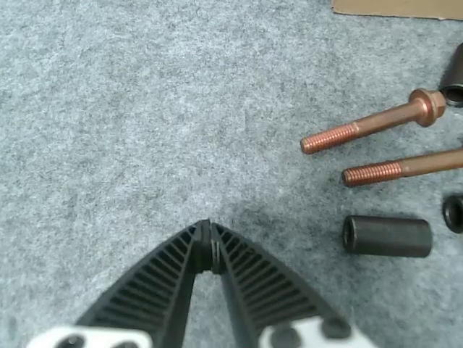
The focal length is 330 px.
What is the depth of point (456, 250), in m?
0.155
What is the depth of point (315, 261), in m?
0.157
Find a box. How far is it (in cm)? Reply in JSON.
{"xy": [432, 10], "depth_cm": 19.5}
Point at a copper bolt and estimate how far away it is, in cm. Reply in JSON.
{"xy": [425, 106], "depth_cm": 16.8}
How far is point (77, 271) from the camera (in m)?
0.162
